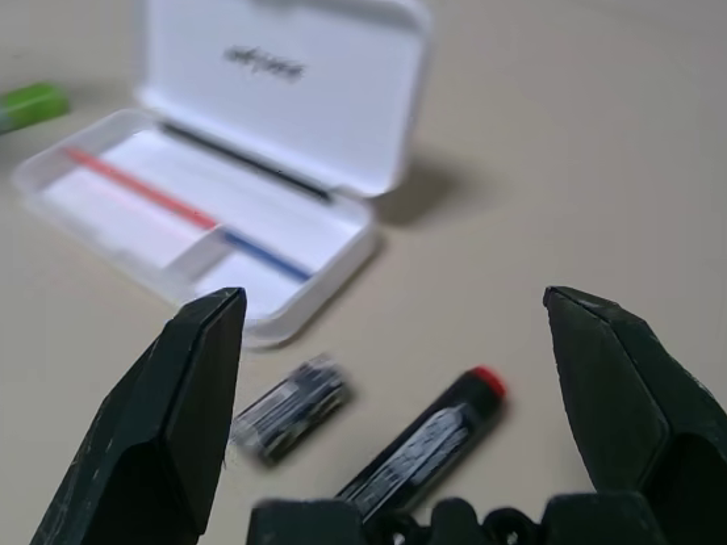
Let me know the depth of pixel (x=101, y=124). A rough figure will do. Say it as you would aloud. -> three hundred ten millimetres
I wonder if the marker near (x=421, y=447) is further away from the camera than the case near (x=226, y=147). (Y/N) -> N
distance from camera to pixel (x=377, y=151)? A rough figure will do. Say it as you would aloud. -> two hundred thirty-eight millimetres
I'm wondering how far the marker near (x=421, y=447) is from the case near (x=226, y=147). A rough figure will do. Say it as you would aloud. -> two hundred four millimetres
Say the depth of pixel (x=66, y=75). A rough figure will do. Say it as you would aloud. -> four hundred three millimetres
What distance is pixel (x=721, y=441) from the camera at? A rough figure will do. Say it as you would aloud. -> seventy-one millimetres
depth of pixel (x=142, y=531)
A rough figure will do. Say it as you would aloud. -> seventy-five millimetres
